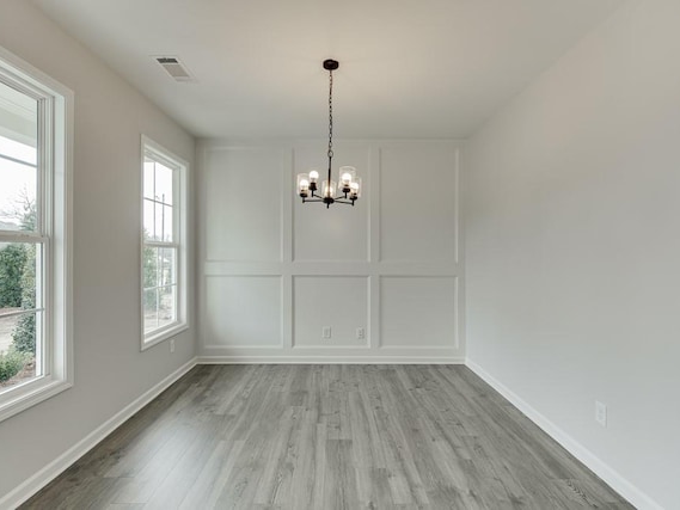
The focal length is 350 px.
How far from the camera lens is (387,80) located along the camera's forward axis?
290 cm

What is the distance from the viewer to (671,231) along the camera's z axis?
1776mm

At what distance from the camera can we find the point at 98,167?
2.53 metres

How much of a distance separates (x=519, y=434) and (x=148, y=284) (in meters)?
3.46

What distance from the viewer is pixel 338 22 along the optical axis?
2.16 m

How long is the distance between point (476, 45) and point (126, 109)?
2724 mm

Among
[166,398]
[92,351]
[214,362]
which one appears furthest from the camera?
[214,362]

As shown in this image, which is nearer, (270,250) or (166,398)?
(166,398)

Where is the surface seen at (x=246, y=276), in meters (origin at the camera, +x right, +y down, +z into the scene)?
(-1.16, 0.27, 4.36)

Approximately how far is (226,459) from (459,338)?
10.1 ft

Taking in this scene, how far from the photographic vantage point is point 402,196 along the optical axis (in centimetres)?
442

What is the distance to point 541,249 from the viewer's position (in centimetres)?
285

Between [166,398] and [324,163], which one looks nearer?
[166,398]

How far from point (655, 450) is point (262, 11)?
3.18m

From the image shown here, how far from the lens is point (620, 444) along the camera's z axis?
2062mm

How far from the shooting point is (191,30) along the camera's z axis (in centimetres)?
223

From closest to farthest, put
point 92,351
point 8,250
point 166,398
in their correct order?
point 8,250 → point 92,351 → point 166,398

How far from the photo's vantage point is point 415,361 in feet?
14.4

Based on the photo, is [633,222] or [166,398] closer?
[633,222]

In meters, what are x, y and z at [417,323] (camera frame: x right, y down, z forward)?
(0.96, 0.85, 4.43)

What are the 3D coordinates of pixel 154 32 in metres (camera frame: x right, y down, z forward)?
(-1.19, -1.43, 2.25)

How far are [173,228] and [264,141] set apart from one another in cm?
151

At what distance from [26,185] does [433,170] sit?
12.8 ft
